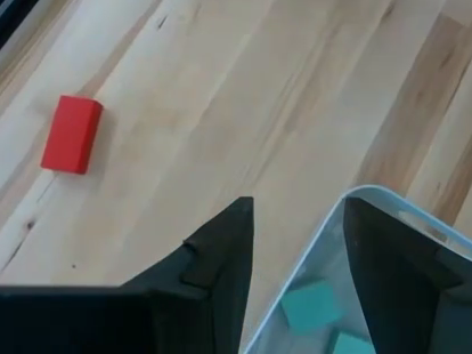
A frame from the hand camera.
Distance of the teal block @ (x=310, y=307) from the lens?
0.263 m
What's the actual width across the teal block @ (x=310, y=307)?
0.037 m
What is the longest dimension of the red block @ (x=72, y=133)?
0.058 m
